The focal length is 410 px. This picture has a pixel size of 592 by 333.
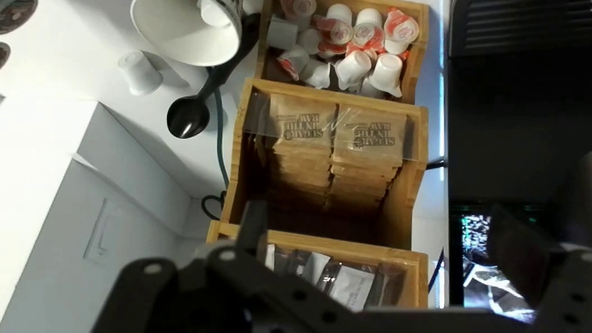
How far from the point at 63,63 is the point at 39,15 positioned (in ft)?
0.33

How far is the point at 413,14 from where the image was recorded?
0.44 m

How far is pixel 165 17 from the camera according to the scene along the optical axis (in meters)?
0.36

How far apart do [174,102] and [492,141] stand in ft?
1.51

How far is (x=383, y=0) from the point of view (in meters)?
0.43

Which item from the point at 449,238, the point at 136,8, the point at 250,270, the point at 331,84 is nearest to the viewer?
the point at 250,270

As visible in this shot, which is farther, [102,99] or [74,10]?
[102,99]

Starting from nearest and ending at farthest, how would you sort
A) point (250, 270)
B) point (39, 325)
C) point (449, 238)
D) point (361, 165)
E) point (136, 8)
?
point (250, 270), point (136, 8), point (449, 238), point (361, 165), point (39, 325)

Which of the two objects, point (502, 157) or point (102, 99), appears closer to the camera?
point (502, 157)

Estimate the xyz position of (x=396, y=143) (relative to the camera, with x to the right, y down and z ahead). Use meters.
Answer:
(0.090, -0.021, 0.368)

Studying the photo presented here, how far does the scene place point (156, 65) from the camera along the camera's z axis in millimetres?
595

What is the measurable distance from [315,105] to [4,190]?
58.4cm

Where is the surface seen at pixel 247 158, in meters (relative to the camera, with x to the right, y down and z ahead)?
(-0.045, -0.008, 0.383)

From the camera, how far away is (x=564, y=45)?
1.328 ft

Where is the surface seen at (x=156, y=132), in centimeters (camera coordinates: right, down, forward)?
(-26.5, -6.5, 78.6)

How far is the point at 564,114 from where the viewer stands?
38.4cm

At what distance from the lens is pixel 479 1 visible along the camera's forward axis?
0.38 metres

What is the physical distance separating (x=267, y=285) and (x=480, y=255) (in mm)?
299

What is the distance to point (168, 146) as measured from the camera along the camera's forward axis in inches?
32.83

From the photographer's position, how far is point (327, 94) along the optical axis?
376 mm

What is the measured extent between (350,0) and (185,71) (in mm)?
275

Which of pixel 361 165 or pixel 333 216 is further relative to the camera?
pixel 333 216

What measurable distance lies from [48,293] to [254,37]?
1.704ft
